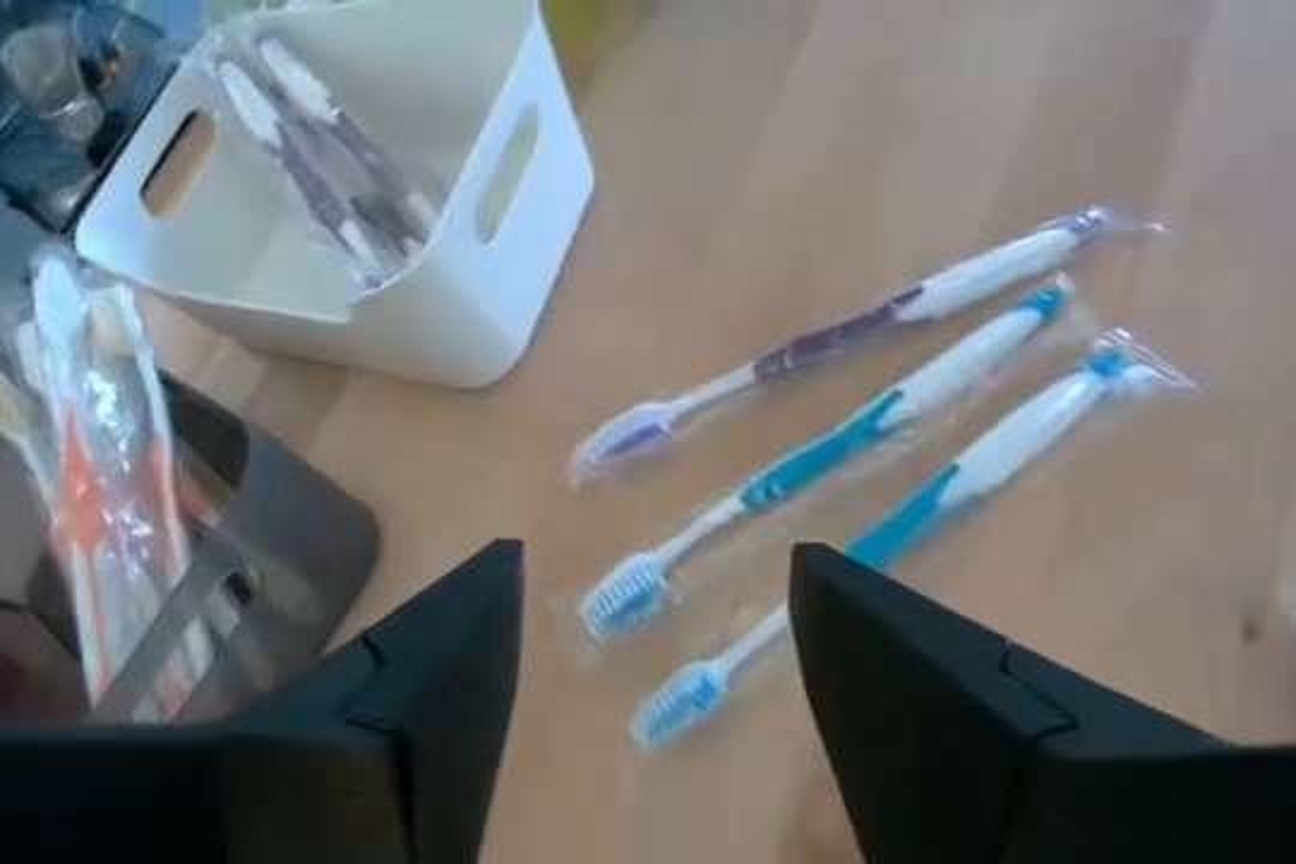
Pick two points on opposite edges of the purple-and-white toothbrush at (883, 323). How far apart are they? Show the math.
Real size ≈ 20.4 cm
Edge pixels: (571, 463), (1124, 217)
Size in the image = sqrt((1124 - 571)^2 + (463 - 217)^2) = 605 px
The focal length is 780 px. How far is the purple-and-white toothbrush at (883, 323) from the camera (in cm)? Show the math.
Distance from the camera = focal length * real size / size in the image = 780 * 20.4 / 605 = 26.3 cm
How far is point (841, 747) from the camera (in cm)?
8.9
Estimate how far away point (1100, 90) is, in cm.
27.7
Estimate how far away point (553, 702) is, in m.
0.26
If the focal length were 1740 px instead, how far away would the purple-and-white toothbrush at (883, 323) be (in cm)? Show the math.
Distance from the camera = focal length * real size / size in the image = 1740 * 20.4 / 605 = 58.7 cm
